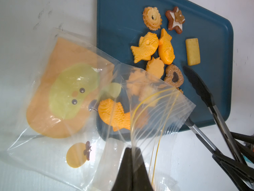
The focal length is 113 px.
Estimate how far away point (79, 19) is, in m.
0.17
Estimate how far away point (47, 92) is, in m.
0.15
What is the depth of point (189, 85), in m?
0.27
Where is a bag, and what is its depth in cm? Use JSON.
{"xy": [69, 100], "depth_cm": 15.6}
